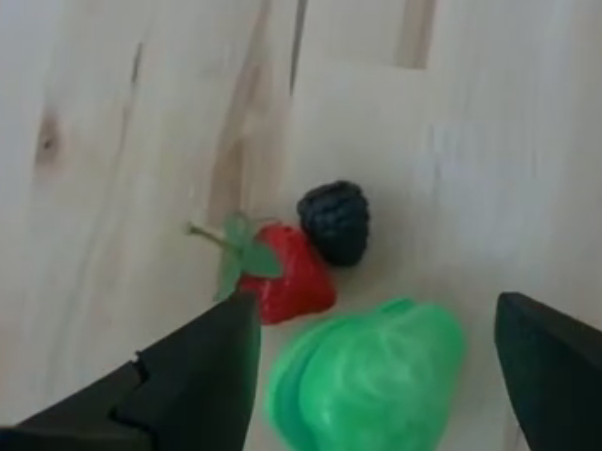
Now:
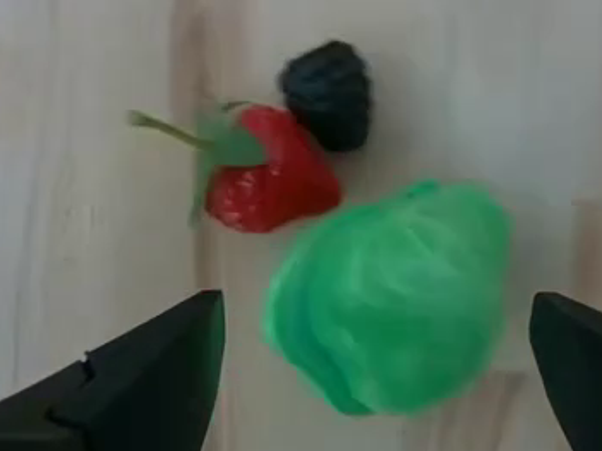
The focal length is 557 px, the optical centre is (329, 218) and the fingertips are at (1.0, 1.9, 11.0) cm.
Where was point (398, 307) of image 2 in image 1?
[368, 401]
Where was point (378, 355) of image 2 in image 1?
[349, 435]
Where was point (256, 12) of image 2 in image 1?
[287, 145]
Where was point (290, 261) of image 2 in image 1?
[290, 352]
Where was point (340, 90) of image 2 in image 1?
[344, 223]
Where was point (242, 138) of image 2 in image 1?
[265, 251]
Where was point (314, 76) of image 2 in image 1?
[325, 210]
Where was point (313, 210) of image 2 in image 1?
[313, 311]
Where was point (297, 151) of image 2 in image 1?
[305, 266]
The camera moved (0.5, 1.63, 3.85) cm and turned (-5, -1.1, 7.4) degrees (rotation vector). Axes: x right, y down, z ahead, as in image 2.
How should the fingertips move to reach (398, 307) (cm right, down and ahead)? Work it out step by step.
Same point in image 1: (368, 401)
Lens distortion: small
With the camera's turn undone = (368, 401) rotated by (5, 1.1, -7.4) degrees = (397, 342)
Shift in y = 342 - 307 = 35 px
Pixels from centre = 342 - 218 = 124 px
Depth = (focal length * move down - pixels from centre * move ahead) / shift = (557 * 1.63 - 124 * 3.85) / 35 = (907.91 - 477.4) / 35 = 430.51 / 35 = 12.3 cm
Right of the camera = (x - centre x) * depth / focal length = (398 - 329) * 12.3 / 557 = 1.5 cm
Down from the camera = (y - centre y) * depth / focal length = (307 - 218) * 12.3 / 557 = 2.0 cm
From the fingertips = (right, down, depth) - fingertips = (1.5, 2.0, 12.3) - (1.0, 1.9, 11.0) = (0.5, 0.1, 1.3) cm
Would closing now pinch that exact spot? maybe
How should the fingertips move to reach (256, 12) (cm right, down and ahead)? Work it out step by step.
Same point in image 1: (287, 145)
Lens distortion: small
With the camera's turn undone = (287, 145) rotated by (5, 1.1, -7.4) degrees = (285, 101)
Shift in y = 101 - 12 = 89 px
Pixels from centre = 101 - 218 = -117 px
Depth = (focal length * move down - pixels from centre * move ahead) / shift = (557 * 1.63 - (-117) * 3.85) / 89 = (907.91 - (-450.45)) / 89 = 1358.36 / 89 = 15.3 cm
Right of the camera = (x - centre x) * depth / focal length = (256 - 329) * 15.3 / 557 = -2.0 cm
Down from the camera = (y - centre y) * depth / focal length = (12 - 218) * 15.3 / 557 = -5.7 cm
From the fingertips = (right, down, depth) - fingertips = (-2.0, -5.7, 15.3) - (1.0, 1.9, 11.0) = (-3.0, -7.6, 4.3) cm
Would closing now pinch that exact spot? no
